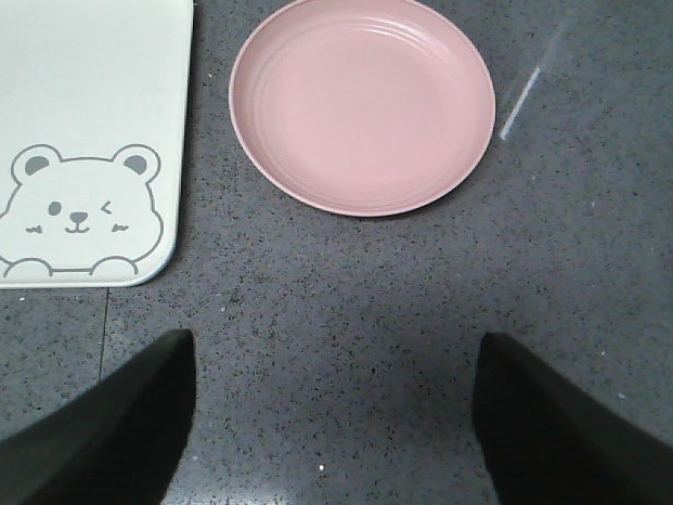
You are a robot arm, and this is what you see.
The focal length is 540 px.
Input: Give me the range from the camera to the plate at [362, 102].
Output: around 41.7 centimetres
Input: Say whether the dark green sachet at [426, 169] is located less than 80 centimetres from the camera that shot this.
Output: dark green sachet not visible
